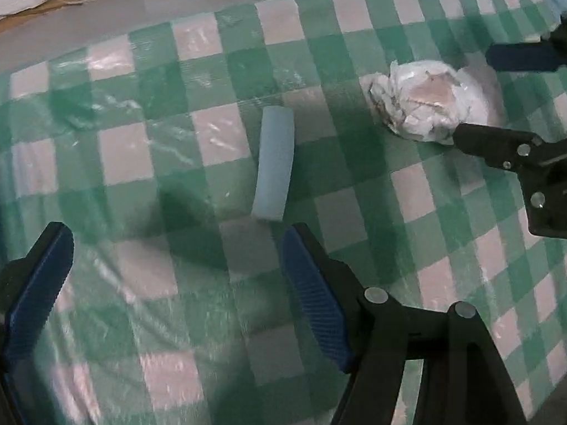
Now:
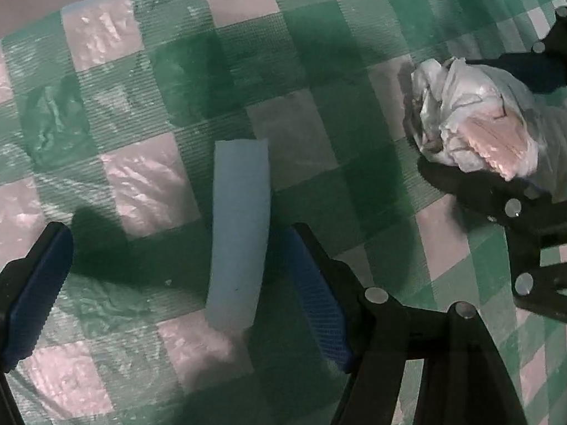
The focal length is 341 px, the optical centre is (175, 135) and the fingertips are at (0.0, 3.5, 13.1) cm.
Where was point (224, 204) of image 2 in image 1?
[266, 144]
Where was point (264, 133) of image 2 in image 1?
[292, 107]
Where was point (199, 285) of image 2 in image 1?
[247, 198]
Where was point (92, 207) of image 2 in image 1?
[182, 144]
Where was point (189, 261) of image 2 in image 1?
[241, 183]
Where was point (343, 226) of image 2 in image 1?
[339, 172]
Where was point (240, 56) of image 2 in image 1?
[280, 62]
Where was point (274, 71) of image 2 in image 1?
[300, 73]
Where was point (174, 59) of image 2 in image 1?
[240, 60]
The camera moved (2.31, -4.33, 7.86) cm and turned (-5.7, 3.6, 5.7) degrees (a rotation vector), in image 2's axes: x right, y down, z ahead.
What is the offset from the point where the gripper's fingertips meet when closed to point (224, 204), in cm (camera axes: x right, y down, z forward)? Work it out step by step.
Match in image 1: (266, 144)
Lens distortion: small
With the camera's turn undone = (266, 144) rotated by (5.7, -3.6, -5.7) degrees = (242, 102)
Shift in y = 102 - 204 = -102 px
Pixels from centre = 102 - 135 = -33 px
Depth = (focal length * move down - pixels from centre * move ahead) / shift = (341 * (-4.33) - (-33) * 7.86) / (-102) = (-1476.53 - (-259.38)) / (-102) = -1217.15 / (-102) = 11.9 cm
Right of the camera = (x - centre x) * depth / focal length = (224 - 175) * 11.9 / 341 = 1.7 cm
Down from the camera = (y - centre y) * depth / focal length = (204 - 135) * 11.9 / 341 = 2.4 cm
From the fingertips = (right, down, depth) - fingertips = (1.7, 2.4, 11.9) - (0.0, 3.5, 13.1) = (1.7, -1.1, -1.2) cm
Between the fingers? maybe
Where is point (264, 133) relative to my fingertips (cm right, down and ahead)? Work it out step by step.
Match in image 1: (292, 107)
Lens distortion: small
With the camera's turn undone = (292, 107) rotated by (5.7, -3.6, -5.7) degrees = (265, 63)
Shift in y = 63 - 133 = -70 px
Pixels from centre = 63 - 135 = -72 px
Depth = (focal length * move down - pixels from centre * move ahead) / shift = (341 * (-4.33) - (-72) * 7.86) / (-70) = (-1476.53 - (-565.92)) / (-70) = -910.61 / (-70) = 13.0 cm
Right of the camera = (x - centre x) * depth / focal length = (264 - 175) * 13.0 / 341 = 3.4 cm
Down from the camera = (y - centre y) * depth / focal length = (133 - 135) * 13.0 / 341 = -0.1 cm
From the fingertips = (right, down, depth) - fingertips = (3.4, -0.1, 13.0) - (0.0, 3.5, 13.1) = (3.4, -3.6, -0.1) cm
Between the fingers? no
